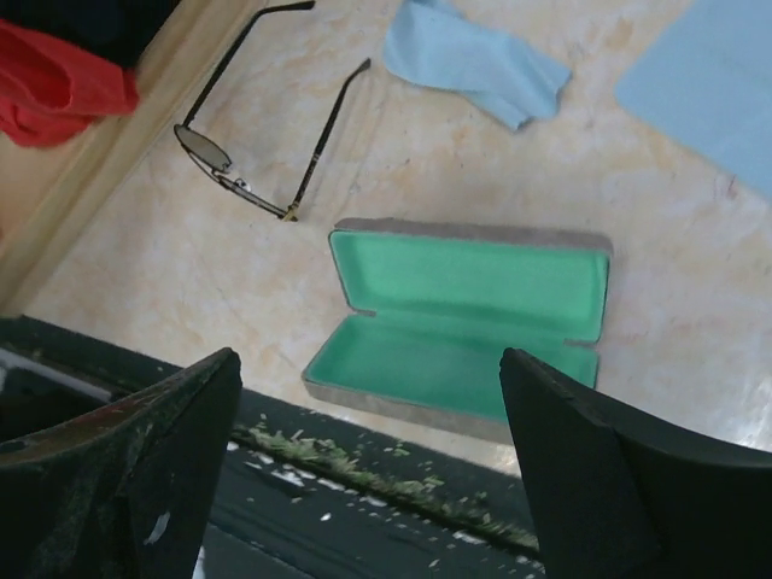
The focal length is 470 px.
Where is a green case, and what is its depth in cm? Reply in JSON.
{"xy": [440, 296], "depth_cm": 29.7}
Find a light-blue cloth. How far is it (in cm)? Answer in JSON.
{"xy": [436, 48], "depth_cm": 32.6}
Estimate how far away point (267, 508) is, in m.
0.34
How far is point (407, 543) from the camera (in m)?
0.29
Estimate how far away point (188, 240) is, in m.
0.42
